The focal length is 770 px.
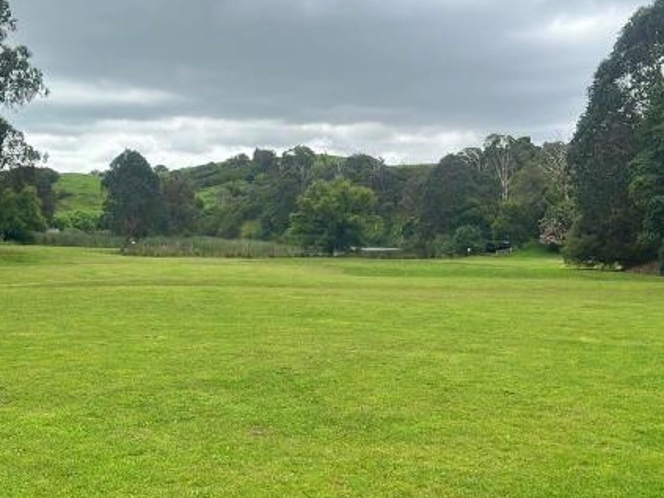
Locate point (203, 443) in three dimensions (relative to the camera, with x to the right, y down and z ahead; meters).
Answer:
(-1.18, 1.78, 7.07)

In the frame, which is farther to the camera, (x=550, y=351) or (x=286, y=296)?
(x=286, y=296)

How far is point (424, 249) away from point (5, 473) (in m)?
73.1

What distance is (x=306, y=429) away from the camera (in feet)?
25.0

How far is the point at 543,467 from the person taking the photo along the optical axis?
21.8ft

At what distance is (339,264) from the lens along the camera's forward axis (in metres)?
46.2

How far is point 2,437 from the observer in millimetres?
7112

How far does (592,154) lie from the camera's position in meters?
47.6

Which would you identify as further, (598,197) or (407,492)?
(598,197)

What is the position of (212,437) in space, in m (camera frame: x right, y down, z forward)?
(-1.13, 1.77, 7.28)

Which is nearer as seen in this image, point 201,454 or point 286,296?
point 201,454

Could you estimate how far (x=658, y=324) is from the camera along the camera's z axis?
16066 millimetres

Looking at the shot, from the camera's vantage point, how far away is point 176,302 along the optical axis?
62.1 ft

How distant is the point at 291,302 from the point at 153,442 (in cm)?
1253

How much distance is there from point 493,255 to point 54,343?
6764 cm

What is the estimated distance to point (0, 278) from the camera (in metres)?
27.8

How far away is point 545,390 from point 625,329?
649 centimetres

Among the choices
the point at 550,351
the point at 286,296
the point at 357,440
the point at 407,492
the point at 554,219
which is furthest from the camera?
the point at 554,219

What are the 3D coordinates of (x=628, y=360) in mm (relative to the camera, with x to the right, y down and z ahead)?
(4446, 1665, 11659)

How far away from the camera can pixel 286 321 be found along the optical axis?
51.3ft

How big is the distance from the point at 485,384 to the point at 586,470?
10.5 feet

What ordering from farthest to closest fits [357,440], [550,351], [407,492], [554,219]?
[554,219], [550,351], [357,440], [407,492]

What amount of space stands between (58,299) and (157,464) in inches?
556
